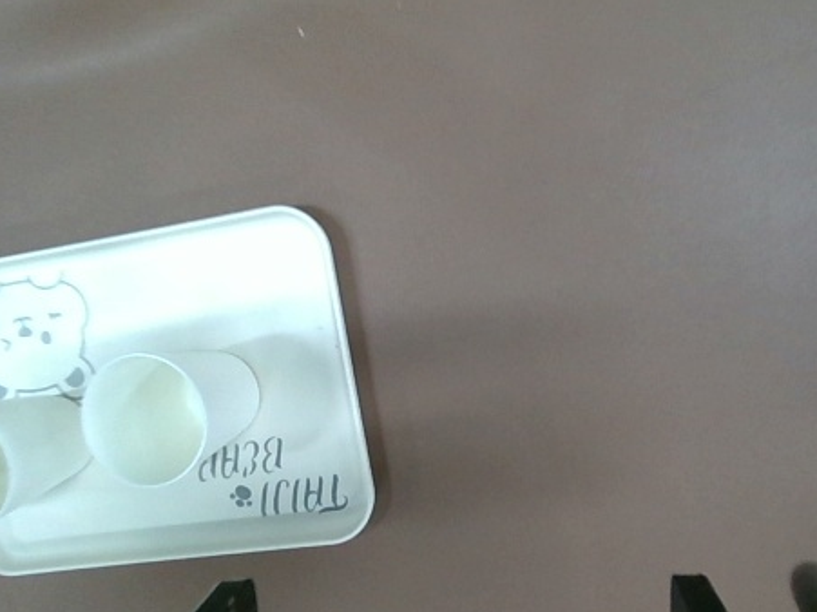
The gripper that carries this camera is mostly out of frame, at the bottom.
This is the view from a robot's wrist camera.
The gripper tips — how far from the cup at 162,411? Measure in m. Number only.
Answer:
0.361
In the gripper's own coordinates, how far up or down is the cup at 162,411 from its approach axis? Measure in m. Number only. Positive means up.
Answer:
-0.026
